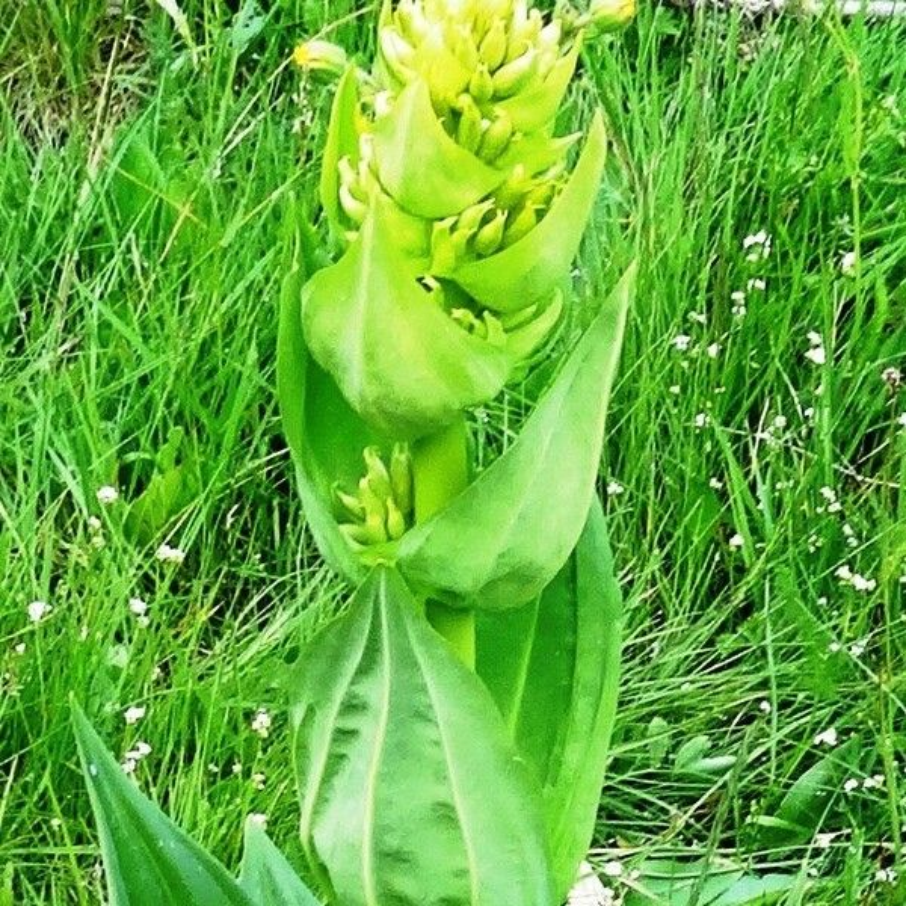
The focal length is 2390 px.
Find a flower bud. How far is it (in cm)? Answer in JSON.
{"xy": [402, 477], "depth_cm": 115.0}
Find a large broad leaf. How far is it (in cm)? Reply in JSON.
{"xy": [560, 687], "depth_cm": 130.3}
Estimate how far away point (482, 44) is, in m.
1.040
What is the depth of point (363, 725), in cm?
115.6
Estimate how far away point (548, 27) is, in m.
1.074
